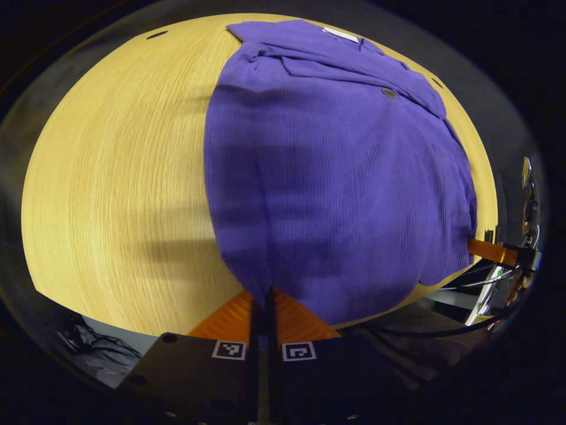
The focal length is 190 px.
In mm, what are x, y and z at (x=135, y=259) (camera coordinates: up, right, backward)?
(-47, -130, -126)

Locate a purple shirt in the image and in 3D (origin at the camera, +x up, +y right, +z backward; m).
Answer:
(335, 177), at (0.033, 0.045, -0.152)

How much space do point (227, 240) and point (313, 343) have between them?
0.102m

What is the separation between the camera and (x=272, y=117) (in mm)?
153

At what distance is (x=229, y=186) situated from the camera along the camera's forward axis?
0.143 metres

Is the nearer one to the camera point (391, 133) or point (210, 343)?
point (210, 343)

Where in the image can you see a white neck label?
[341,35]

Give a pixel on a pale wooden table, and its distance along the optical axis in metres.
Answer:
(123,177), 0.130 metres

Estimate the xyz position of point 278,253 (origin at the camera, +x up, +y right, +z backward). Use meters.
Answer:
(-0.036, -0.003, -0.145)

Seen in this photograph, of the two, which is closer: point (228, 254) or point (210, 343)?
point (210, 343)

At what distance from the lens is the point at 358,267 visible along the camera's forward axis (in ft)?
0.492

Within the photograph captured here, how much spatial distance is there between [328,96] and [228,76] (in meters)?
0.113

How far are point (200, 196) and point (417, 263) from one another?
0.737 ft

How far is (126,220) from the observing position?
0.419ft

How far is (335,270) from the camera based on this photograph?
14.8cm

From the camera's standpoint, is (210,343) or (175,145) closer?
(210,343)

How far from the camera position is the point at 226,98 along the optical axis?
0.150 m

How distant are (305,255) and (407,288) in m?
0.131

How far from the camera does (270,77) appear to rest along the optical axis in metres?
0.158

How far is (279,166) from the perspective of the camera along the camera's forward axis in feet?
0.493
